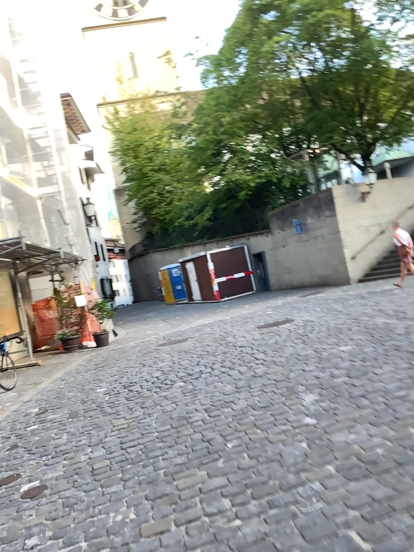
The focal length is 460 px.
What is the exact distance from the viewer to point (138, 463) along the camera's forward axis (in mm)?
3398

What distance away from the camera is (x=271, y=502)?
245cm

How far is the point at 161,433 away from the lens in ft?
12.9

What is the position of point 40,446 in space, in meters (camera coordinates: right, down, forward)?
(-1.54, 1.65, 4.27)

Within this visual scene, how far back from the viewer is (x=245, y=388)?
474cm

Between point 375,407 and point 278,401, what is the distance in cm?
92

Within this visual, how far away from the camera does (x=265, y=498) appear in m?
2.51

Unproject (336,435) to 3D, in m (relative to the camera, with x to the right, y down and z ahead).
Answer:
(0.89, 1.13, 3.12)

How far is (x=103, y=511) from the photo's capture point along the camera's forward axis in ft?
9.18

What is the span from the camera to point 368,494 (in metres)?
2.34

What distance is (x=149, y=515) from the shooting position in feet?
8.63

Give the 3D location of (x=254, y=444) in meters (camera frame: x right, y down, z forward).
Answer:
(0.35, 1.25, 3.27)

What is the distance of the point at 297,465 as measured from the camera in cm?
280

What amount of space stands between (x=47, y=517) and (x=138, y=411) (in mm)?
1848
